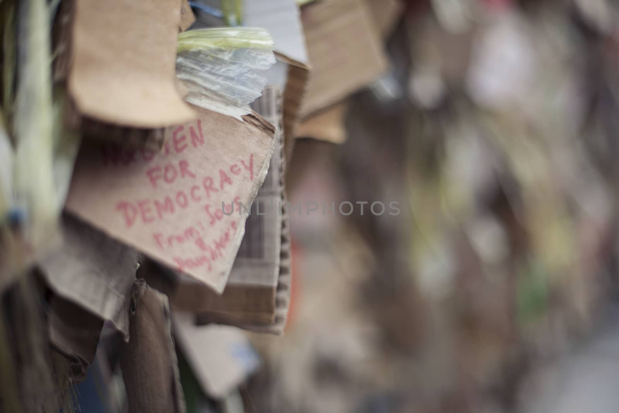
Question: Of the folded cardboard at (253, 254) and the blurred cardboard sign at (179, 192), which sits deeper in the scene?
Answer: The folded cardboard.

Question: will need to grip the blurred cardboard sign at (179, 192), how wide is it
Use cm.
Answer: 9.4 cm.

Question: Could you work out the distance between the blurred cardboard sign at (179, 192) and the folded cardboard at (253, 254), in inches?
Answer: 2.7 in.

